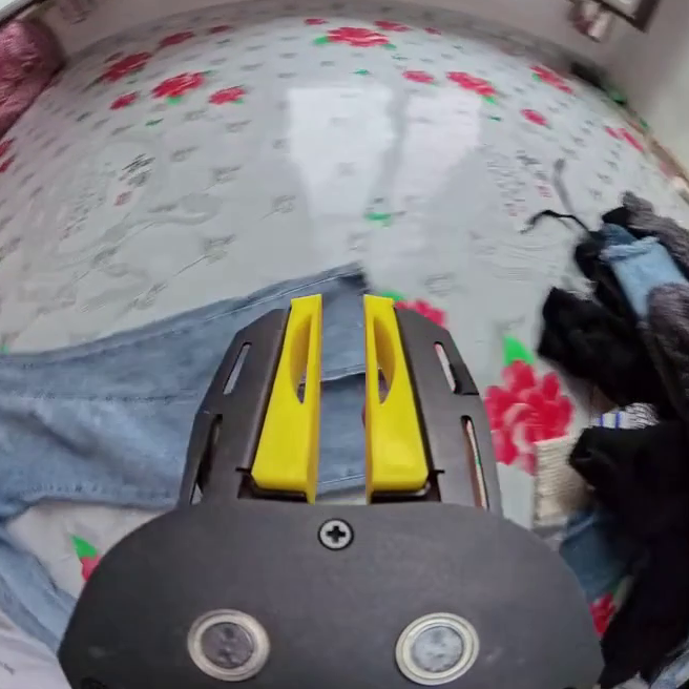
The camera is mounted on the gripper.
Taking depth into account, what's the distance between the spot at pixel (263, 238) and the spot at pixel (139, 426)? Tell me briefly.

About 30.3 cm apart.

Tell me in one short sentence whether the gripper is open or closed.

The gripper is open.

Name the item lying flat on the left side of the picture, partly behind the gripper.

It is a pair of blue jeans.

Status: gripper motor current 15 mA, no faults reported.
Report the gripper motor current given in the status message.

15 mA

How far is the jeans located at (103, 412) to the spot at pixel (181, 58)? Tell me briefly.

Straight line: 99.1 cm.

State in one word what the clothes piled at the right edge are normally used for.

Wearing

